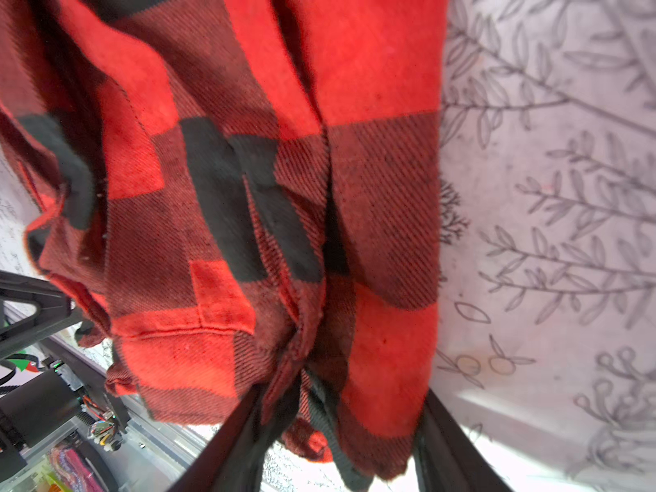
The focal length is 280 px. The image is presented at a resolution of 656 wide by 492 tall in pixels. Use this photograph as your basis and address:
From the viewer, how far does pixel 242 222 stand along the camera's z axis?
76mm

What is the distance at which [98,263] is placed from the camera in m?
0.104

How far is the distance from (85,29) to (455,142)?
0.096m

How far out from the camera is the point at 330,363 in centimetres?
8.7

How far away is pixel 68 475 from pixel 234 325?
0.846 metres

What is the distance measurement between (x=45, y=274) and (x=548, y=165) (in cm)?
17.0

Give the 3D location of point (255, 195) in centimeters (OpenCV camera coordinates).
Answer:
(-1.8, -1.2, 7.0)

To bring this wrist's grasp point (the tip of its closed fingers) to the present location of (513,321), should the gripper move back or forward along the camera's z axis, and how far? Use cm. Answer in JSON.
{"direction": "back", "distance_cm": 2.5}

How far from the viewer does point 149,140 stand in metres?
0.082

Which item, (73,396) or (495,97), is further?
(73,396)

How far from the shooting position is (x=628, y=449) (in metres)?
0.067

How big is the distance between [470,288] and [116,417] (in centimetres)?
41.3

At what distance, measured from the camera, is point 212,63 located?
6.7 centimetres

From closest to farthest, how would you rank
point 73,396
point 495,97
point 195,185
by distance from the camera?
point 495,97 < point 195,185 < point 73,396

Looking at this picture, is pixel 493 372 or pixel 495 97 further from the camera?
pixel 493 372

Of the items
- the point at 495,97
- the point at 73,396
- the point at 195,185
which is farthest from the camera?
the point at 73,396

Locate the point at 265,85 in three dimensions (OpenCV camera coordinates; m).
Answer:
(-0.014, -0.035, 0.064)

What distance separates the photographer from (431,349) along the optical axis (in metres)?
0.071

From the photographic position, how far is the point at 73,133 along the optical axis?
0.277 feet

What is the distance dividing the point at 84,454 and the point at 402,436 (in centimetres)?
79.9

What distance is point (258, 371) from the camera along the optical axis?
0.291 feet

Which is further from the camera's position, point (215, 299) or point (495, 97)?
point (215, 299)

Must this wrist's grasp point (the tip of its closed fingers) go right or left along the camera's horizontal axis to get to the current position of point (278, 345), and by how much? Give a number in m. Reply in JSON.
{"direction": "left", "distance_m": 0.018}

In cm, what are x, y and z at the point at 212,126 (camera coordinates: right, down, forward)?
(-2.9, -2.8, 7.0)

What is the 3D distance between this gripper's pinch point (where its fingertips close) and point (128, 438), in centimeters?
42.0

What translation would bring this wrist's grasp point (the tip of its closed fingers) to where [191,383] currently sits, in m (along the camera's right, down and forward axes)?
(-0.050, -0.004, 0.004)

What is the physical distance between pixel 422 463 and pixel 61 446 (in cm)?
82.8
